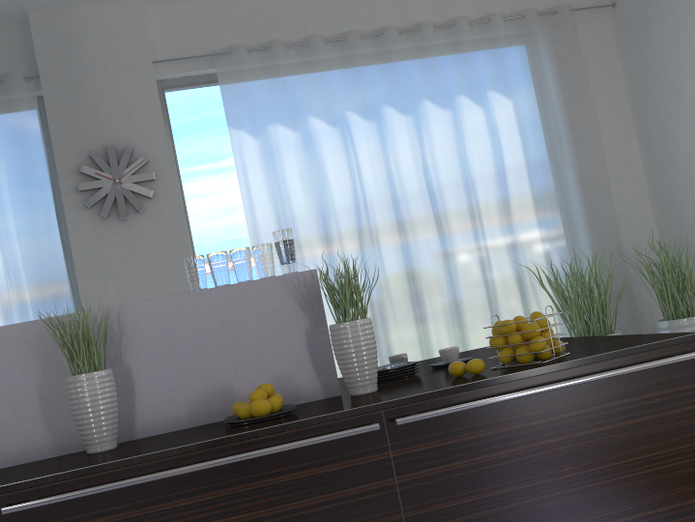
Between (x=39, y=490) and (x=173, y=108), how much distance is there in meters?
4.23

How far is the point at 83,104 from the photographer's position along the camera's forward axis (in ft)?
18.6

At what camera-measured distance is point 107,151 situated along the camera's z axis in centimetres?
560

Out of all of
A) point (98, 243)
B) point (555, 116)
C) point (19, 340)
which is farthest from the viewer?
point (555, 116)

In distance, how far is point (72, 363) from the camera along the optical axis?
8.52ft

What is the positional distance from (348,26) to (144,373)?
4.18 m

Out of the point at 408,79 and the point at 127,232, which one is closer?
the point at 127,232

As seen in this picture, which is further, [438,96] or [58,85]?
[438,96]

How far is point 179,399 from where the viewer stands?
9.24 feet

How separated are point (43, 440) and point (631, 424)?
6.10 feet

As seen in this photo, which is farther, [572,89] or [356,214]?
[572,89]

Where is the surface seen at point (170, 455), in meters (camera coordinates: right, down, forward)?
(-0.49, 0.54, 2.33)

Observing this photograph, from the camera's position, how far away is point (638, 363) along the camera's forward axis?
2.72 metres

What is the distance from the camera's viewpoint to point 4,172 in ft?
18.3

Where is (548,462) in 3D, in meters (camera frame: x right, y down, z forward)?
(0.61, 0.61, 2.61)

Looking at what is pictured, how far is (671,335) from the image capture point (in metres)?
2.85

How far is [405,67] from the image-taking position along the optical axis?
20.8ft

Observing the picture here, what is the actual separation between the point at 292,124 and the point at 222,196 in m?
0.71

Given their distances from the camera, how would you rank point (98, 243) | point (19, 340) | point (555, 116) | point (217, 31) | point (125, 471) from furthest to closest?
point (555, 116) → point (217, 31) → point (98, 243) → point (19, 340) → point (125, 471)

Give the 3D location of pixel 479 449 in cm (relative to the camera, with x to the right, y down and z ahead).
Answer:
(39, 56, 256)

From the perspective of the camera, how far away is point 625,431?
2.69 metres

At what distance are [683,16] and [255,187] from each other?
3.19 m

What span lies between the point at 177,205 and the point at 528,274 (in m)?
2.62
